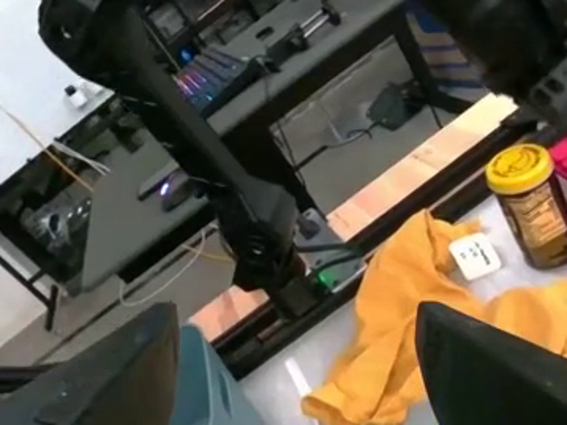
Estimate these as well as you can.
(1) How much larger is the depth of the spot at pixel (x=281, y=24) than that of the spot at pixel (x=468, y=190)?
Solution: 551 mm
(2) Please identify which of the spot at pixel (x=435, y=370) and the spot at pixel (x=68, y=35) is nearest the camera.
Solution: the spot at pixel (x=435, y=370)
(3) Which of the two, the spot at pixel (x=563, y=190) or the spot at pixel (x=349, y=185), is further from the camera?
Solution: the spot at pixel (x=349, y=185)
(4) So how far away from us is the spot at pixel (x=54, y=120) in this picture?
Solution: 3175 mm
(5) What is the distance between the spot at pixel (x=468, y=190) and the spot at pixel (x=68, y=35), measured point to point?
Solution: 457 mm
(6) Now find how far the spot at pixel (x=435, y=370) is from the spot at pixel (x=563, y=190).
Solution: 416 mm
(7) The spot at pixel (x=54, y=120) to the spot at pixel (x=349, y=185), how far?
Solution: 1924 mm
